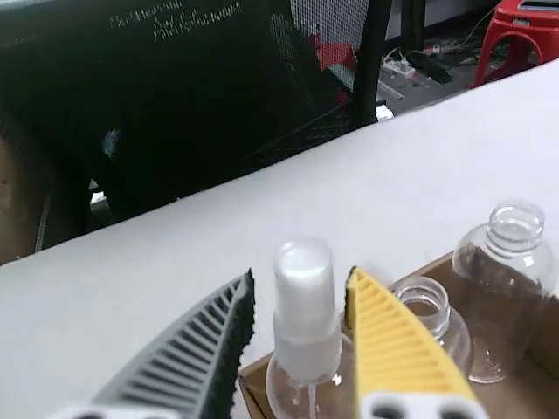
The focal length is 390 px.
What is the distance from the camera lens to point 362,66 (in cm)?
53.6

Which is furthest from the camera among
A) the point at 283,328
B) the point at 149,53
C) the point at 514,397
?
the point at 149,53

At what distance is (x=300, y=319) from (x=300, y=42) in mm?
389

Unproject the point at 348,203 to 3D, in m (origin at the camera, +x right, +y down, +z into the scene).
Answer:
(0.059, -0.006, 0.338)

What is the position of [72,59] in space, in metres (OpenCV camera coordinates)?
(-0.194, -0.142, 0.372)

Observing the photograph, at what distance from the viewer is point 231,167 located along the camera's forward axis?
54.9cm

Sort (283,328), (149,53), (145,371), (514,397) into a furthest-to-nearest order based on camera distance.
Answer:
(149,53), (514,397), (283,328), (145,371)

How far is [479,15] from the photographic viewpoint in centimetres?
194.1

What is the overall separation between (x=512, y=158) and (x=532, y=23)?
1.095 m

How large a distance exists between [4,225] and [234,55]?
0.963m

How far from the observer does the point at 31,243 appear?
3.728 feet

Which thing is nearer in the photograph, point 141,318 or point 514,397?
point 514,397

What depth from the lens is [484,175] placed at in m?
0.333

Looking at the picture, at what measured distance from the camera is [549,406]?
20.3cm

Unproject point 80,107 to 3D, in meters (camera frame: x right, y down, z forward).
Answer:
(-0.219, -0.113, 0.436)

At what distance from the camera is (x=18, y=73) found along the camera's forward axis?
0.380 m

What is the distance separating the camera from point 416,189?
0.335 m

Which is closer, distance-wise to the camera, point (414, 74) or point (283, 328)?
point (283, 328)

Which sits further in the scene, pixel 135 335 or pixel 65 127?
pixel 65 127

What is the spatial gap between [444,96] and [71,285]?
62.02 inches

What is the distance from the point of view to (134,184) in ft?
1.786

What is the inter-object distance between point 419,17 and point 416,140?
5.248 ft

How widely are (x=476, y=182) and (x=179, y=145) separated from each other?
34.2 cm
